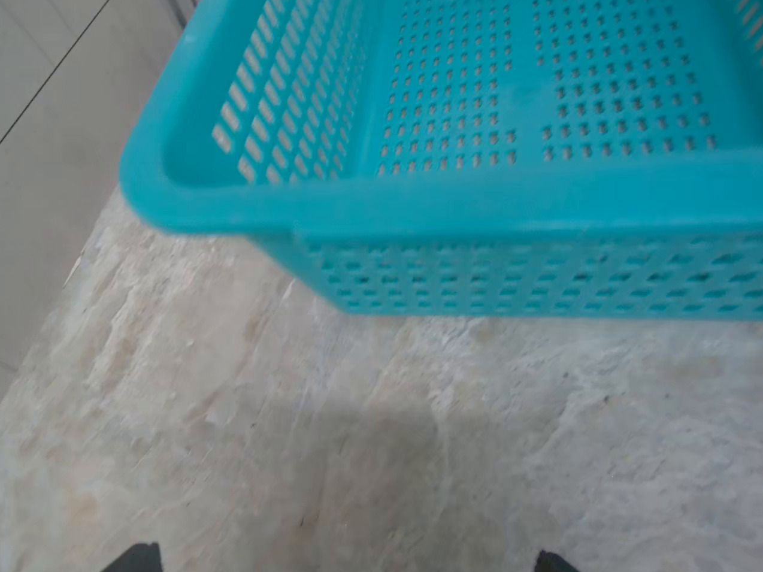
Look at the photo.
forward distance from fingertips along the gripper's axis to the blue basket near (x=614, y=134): 16 cm.
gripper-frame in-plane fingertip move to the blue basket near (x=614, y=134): 13 cm right, 8 cm up.
